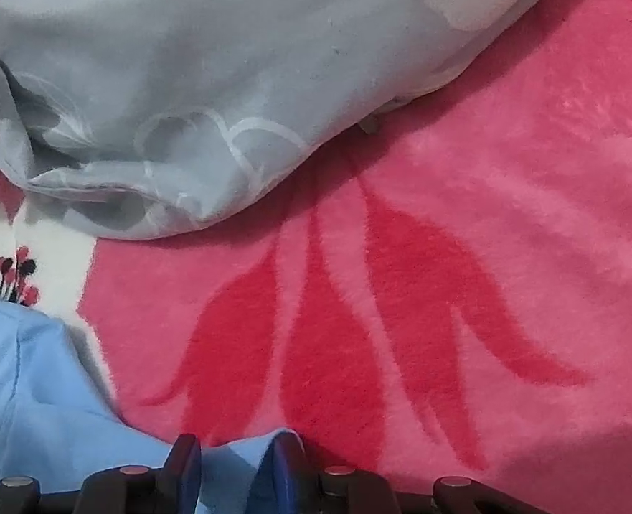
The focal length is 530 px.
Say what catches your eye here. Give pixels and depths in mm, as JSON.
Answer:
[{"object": "pink floral blanket", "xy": [531, 258], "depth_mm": 144}]

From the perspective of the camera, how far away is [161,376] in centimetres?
18.5

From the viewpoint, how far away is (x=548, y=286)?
139 millimetres

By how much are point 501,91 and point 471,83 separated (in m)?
0.011

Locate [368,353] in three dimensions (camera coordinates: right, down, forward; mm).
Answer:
(15, 27, 155)

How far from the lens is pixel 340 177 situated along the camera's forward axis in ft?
0.600

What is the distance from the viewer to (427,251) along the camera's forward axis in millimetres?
159

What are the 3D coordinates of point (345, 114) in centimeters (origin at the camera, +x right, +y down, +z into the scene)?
(1.0, -4.3, 16.2)

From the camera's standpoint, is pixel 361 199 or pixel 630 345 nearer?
pixel 630 345

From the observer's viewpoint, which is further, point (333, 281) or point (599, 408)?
point (333, 281)

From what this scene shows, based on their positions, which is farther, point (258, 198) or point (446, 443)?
point (258, 198)

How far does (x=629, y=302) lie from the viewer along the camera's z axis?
127 mm

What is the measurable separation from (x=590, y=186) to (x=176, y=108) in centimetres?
12.9

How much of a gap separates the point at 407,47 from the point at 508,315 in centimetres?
8.2

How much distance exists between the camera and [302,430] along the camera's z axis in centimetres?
15.4

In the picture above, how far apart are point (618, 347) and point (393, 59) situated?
0.101 m

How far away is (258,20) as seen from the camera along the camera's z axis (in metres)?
0.150

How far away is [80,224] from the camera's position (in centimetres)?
23.1
